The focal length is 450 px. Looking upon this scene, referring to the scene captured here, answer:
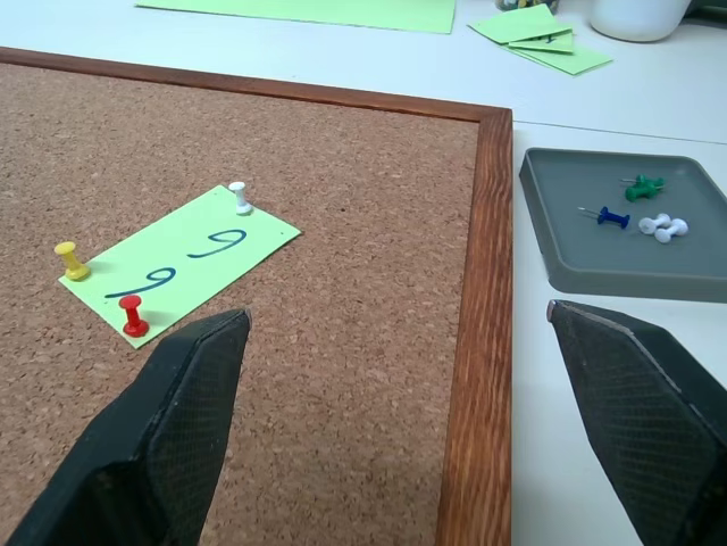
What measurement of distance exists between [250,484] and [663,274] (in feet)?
0.57

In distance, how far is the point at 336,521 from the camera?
11.5 centimetres

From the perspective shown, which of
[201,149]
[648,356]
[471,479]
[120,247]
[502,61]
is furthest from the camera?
[502,61]

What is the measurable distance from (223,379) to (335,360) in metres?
0.07

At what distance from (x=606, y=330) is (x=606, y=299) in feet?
0.39

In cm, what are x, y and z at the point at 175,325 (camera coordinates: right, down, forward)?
(-6.4, 1.8, 15.6)

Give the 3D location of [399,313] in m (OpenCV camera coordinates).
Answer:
(0.015, 0.014, 0.161)

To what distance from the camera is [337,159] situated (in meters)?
0.23

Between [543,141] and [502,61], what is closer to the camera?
[543,141]

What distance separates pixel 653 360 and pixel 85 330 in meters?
0.16

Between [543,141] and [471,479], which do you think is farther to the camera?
[543,141]

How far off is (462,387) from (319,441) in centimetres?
4.7

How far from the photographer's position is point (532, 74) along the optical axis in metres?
0.34

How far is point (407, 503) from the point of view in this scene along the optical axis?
119 millimetres

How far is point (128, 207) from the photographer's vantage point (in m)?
0.20

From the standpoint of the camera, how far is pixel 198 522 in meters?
0.07

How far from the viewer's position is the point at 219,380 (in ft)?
0.27

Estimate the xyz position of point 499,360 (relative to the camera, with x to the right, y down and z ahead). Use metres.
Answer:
(0.046, 0.028, 0.146)

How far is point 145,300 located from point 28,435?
0.05 meters

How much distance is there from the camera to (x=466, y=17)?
1.371 feet

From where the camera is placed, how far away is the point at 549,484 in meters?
0.13

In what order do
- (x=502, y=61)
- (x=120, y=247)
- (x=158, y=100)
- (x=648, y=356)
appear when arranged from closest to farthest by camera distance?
1. (x=648, y=356)
2. (x=120, y=247)
3. (x=158, y=100)
4. (x=502, y=61)

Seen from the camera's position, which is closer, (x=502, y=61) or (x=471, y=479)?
(x=471, y=479)
